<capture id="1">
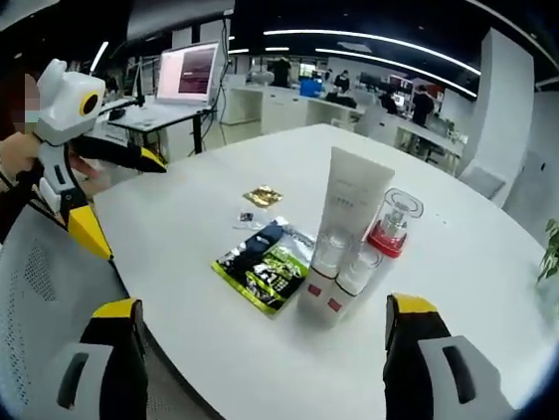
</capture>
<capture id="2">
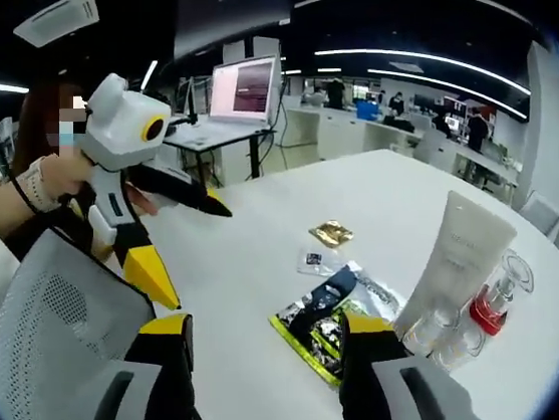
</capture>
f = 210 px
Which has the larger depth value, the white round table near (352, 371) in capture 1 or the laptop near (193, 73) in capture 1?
The laptop
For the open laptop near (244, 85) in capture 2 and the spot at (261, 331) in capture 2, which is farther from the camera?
The open laptop near (244, 85) in capture 2
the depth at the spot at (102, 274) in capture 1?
215 millimetres
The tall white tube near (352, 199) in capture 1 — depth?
185 millimetres
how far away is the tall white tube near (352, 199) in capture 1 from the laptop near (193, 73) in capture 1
712 millimetres
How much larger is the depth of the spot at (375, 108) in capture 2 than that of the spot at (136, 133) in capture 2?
2160 millimetres
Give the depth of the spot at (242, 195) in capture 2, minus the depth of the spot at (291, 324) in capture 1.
288 millimetres
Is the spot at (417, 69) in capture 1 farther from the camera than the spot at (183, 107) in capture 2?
Yep
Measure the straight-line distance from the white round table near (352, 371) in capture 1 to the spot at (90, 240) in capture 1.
282 millimetres
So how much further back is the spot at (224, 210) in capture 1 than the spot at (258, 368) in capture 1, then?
218 millimetres
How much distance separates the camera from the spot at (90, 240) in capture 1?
103 millimetres
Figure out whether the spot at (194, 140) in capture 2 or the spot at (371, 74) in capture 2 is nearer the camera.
The spot at (194, 140) in capture 2
